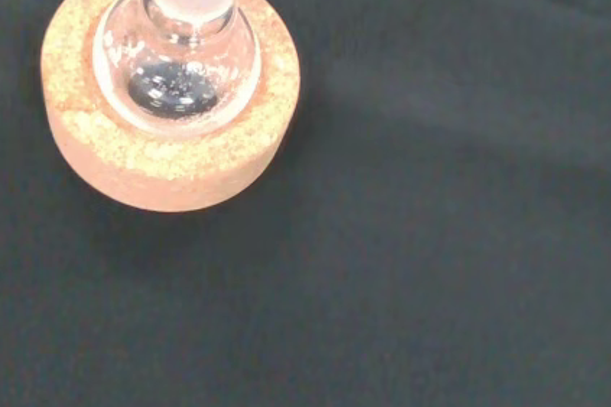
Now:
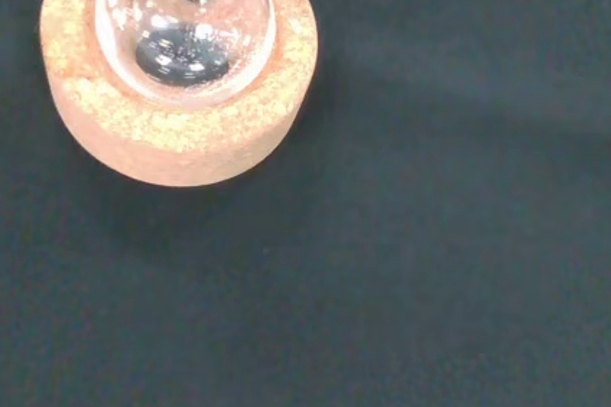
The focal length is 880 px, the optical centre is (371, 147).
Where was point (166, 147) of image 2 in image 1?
[158, 175]
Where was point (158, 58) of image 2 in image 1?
[150, 92]
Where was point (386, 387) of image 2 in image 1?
[362, 401]
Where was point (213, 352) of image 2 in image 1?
[199, 368]
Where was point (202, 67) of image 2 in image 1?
[192, 100]
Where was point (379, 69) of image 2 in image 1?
[357, 102]
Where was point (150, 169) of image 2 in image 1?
[143, 195]
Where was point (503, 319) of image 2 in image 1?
[472, 337]
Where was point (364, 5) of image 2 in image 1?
[343, 41]
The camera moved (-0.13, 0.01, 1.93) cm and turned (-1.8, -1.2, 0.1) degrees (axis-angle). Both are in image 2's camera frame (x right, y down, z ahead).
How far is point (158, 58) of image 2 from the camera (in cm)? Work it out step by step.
Match in image 1: (150, 92)
Lens distortion: small
With the camera's turn undone = (150, 92) rotated by (1.8, 1.2, -0.1) degrees = (169, 65)
Shift in x = 169 - 158 = 11 px
Pixels from centre = 169 - 371 = -202 px
Depth = (focal length * move right - pixels from centre * move ahead) / shift = (880 * (-0.13) - (-202) * 1.93) / 11 = (-114.4 - (-389.86)) / 11 = 275.46 / 11 = 25.0 cm
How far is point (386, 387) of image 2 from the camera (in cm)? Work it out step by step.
Match in image 1: (362, 401)
Lens distortion: small
With the camera's turn undone = (362, 401) rotated by (1.8, 1.2, -0.1) degrees = (381, 371)
Shift in y = 371 - 387 = -16 px
Pixels from centre = 371 - 147 = 224 px
Depth = (focal length * move down - pixels from centre * move ahead) / shift = (880 * 0.01 - 224 * 1.93) / (-16) = (8.8 - 432.32) / (-16) = -423.52 / (-16) = 26.5 cm
